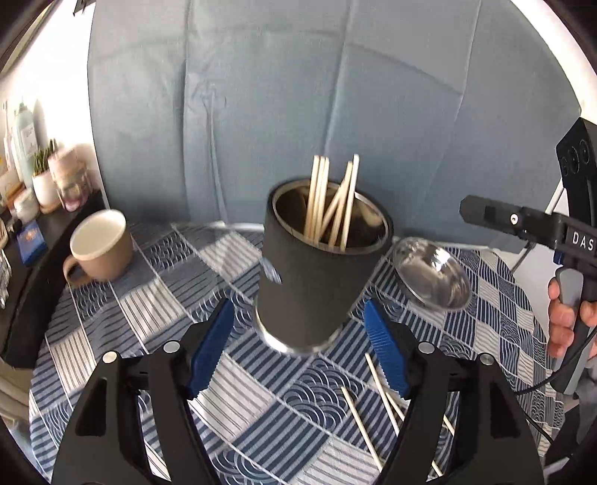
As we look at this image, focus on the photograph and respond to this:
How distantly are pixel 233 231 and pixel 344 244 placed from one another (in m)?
0.218

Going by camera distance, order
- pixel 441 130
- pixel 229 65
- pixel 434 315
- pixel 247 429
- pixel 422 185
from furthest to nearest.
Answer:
1. pixel 422 185
2. pixel 434 315
3. pixel 441 130
4. pixel 229 65
5. pixel 247 429

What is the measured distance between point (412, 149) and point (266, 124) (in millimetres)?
218

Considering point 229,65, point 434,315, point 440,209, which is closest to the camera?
point 229,65

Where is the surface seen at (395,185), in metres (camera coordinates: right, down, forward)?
(0.160, -0.094, 0.344)

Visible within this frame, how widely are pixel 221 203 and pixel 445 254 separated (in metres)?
0.413

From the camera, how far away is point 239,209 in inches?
14.23

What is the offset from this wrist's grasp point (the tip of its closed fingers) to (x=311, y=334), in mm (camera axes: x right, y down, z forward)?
(15, 59, 92)

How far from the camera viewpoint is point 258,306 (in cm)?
25.7

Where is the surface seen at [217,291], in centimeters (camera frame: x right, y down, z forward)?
(-10.5, 6.4, 28.7)

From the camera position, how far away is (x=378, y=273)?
1.193 ft

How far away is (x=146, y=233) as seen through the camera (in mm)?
335

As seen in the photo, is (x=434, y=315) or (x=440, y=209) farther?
(x=440, y=209)

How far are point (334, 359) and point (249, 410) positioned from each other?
0.116 metres

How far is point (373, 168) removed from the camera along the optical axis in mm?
322

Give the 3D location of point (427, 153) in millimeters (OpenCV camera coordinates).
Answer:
(208, -143, 303)

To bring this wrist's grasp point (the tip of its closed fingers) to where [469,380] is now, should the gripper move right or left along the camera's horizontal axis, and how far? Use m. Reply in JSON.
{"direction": "right", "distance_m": 0.064}

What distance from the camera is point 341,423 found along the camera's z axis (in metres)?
0.185

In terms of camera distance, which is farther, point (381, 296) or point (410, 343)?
point (381, 296)

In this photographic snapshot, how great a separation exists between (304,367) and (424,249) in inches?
12.03

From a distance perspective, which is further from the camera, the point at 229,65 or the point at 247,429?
the point at 229,65

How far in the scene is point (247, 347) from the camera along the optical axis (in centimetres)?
23.9

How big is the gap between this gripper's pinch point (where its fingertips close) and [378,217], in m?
0.114

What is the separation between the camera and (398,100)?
24.8cm

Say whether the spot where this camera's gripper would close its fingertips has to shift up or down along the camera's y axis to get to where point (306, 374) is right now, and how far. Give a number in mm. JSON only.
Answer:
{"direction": "down", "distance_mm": 112}

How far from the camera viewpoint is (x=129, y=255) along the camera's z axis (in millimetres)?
270

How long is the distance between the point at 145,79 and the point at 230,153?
0.176 meters
